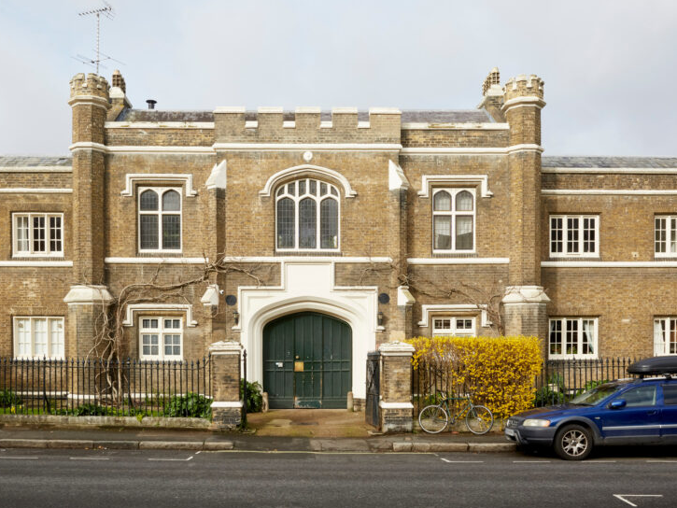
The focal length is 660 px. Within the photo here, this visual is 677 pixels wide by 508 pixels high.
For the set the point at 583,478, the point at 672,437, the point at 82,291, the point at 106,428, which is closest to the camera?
the point at 583,478

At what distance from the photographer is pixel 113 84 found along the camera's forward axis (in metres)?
23.3

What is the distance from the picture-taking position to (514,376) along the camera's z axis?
1599 cm

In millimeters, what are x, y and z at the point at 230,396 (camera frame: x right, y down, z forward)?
(-2517, 3309, 15284)

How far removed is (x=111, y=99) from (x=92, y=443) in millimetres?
12564

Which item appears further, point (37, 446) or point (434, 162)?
point (434, 162)

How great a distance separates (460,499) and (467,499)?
0.30 feet

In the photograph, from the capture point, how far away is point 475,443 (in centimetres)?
1411

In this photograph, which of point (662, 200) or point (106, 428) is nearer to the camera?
point (106, 428)

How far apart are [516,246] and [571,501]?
11187mm

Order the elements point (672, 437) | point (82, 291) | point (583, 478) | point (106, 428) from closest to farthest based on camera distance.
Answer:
point (583, 478)
point (672, 437)
point (106, 428)
point (82, 291)

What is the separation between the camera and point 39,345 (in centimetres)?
1976

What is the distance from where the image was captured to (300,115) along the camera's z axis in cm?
1928

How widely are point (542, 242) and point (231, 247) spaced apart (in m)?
9.35

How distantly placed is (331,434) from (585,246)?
10.5 meters

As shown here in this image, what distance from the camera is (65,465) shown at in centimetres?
1152

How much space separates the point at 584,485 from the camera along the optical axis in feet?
33.8

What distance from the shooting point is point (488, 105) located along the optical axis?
74.4ft

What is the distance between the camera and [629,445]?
12900 millimetres

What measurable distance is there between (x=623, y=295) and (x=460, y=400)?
7.78 m

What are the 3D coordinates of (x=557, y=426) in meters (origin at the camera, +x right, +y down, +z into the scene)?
(4.12, 3.25, 12.71)

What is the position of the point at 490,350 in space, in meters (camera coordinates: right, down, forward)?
(3.59, 2.29, 15.91)
